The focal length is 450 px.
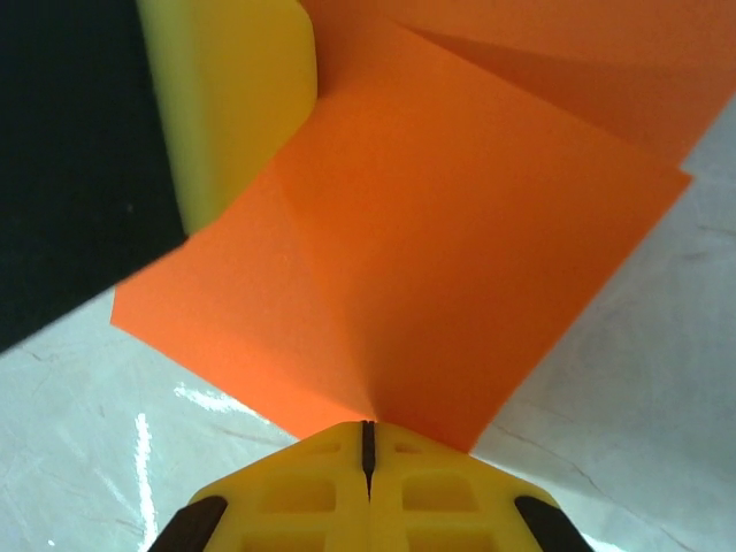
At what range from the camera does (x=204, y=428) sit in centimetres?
12.6

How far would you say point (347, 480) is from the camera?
68 mm

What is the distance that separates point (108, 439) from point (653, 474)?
5.95 inches

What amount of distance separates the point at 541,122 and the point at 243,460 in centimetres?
11.1

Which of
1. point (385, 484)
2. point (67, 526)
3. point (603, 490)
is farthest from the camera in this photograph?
point (67, 526)

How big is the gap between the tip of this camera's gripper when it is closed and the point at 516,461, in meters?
0.031

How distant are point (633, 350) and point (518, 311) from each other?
20mm

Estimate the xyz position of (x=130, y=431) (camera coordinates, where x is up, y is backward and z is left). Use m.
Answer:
(-0.048, -0.139, 0.072)

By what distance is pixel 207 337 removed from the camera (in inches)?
4.38

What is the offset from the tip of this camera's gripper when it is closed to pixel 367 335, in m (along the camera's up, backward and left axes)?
(0.023, -0.001, 0.000)

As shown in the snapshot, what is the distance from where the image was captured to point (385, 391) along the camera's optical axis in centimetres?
9.5

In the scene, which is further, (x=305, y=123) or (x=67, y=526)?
(x=67, y=526)

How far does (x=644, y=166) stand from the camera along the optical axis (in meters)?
0.067

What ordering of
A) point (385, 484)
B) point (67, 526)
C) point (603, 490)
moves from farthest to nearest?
point (67, 526)
point (603, 490)
point (385, 484)

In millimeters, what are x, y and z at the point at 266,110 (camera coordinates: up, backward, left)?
(23, -62, 13)

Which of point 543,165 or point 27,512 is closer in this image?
point 543,165

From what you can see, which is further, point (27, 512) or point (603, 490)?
point (27, 512)

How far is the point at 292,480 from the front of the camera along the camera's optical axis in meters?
0.070

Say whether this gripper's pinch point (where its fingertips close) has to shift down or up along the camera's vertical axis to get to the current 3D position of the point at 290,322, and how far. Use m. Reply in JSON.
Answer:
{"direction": "up", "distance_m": 0.025}

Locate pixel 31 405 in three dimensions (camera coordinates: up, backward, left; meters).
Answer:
(-0.045, -0.156, 0.115)

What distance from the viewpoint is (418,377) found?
92 millimetres

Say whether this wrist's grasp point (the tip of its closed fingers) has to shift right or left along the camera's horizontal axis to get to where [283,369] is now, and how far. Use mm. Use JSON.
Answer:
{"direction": "left", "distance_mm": 19}

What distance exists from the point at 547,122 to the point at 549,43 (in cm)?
1.1

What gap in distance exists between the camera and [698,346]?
73 millimetres

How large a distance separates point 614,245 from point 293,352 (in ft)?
0.213

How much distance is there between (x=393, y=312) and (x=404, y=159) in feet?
0.097

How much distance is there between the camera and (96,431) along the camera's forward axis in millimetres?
147
